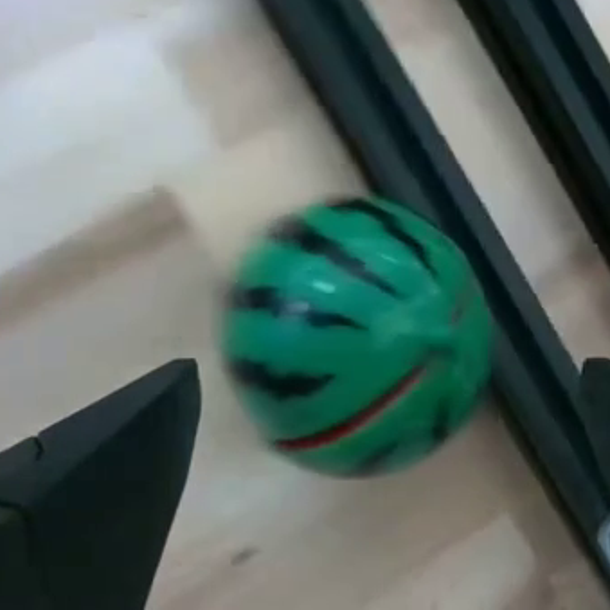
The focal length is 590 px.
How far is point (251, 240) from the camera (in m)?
0.166
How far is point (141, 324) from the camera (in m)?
0.160
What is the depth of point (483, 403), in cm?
17.6
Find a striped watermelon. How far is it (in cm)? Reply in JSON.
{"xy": [357, 322], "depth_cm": 11.3}
